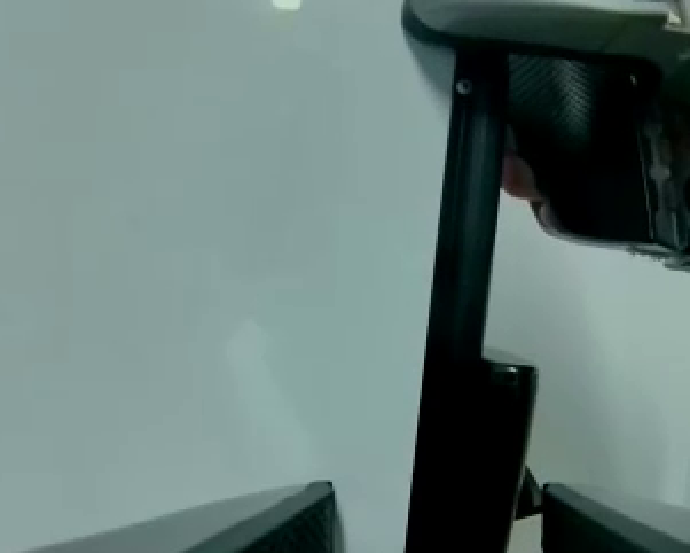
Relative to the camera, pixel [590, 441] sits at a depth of 12.6 inches.
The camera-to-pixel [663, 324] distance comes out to 12.6 inches.
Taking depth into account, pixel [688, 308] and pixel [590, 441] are 9.3 inches apart.
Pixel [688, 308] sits 12.5 inches from the camera.
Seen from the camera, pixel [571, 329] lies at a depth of 12.5 inches.
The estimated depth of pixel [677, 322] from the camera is 12.6 inches.
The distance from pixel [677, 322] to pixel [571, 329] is 7.4 inches.
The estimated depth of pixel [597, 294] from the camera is 12.5 inches.
